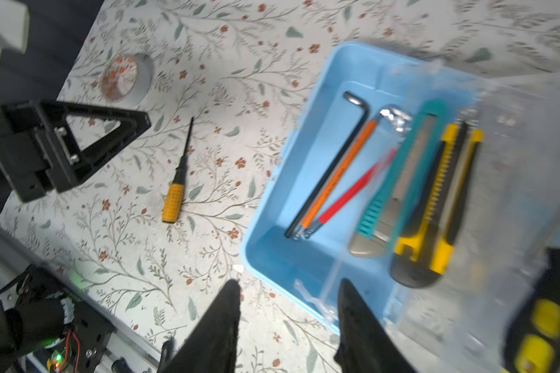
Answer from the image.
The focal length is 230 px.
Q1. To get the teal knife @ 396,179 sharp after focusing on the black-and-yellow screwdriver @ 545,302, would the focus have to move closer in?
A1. No.

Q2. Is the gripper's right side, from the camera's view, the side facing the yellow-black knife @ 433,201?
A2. Yes.

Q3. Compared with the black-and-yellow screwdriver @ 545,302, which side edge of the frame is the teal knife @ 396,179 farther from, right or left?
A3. Right.

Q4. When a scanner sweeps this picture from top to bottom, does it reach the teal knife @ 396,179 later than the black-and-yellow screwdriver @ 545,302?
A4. No.

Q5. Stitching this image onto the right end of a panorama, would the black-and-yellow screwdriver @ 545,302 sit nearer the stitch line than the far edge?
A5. No.

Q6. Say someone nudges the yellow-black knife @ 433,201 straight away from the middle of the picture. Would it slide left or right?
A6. Right.

